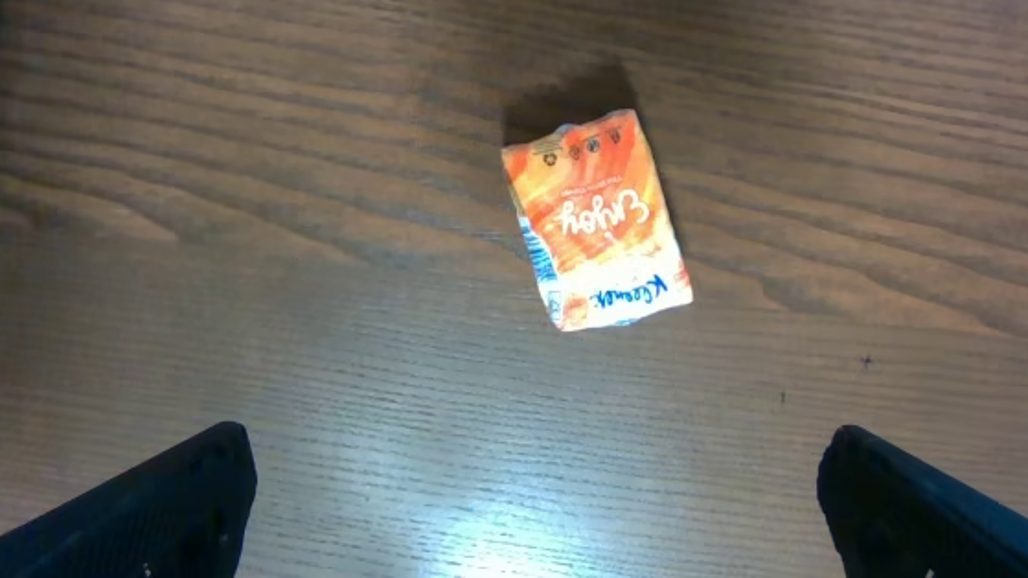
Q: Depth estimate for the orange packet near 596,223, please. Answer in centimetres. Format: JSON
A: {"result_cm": 20.9}
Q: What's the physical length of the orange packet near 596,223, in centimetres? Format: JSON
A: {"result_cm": 7.3}
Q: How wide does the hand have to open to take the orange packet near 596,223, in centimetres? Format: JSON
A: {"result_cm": 5.1}
